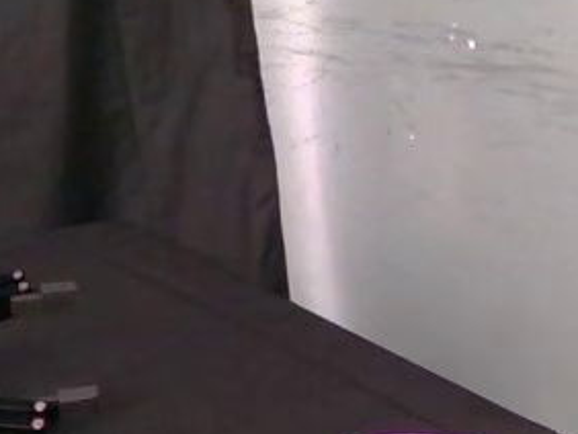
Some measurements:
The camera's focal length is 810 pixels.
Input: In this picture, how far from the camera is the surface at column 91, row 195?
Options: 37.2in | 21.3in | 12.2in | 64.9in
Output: 37.2in
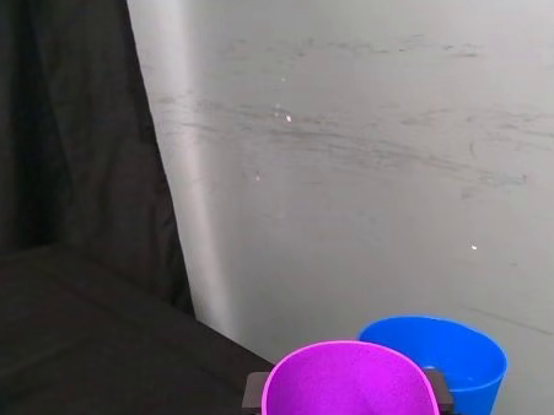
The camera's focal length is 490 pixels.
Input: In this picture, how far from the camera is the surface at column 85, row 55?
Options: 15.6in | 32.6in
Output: 32.6in
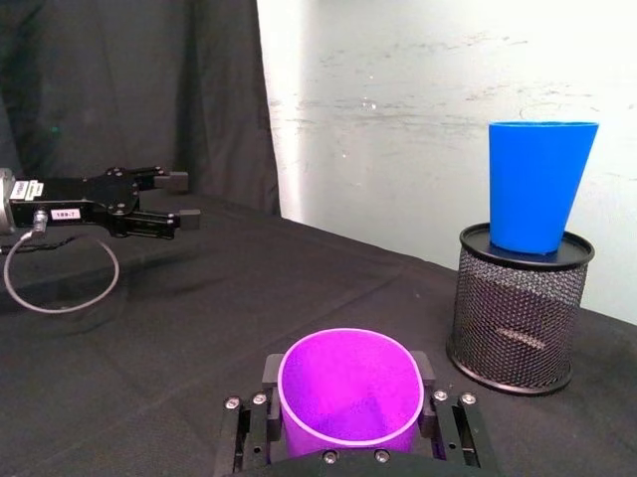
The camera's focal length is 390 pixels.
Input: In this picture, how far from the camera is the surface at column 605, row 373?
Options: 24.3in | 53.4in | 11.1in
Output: 11.1in
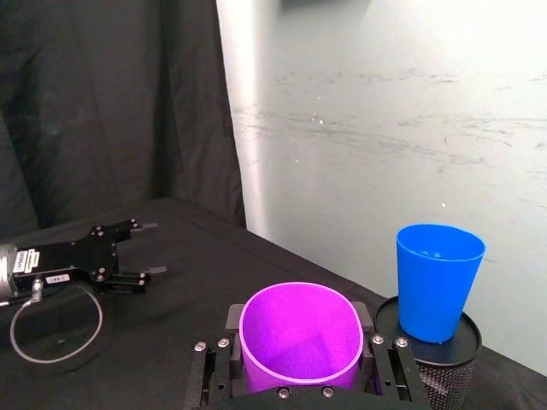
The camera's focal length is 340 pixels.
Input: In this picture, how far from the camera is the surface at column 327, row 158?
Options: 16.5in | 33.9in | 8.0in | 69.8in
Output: 33.9in
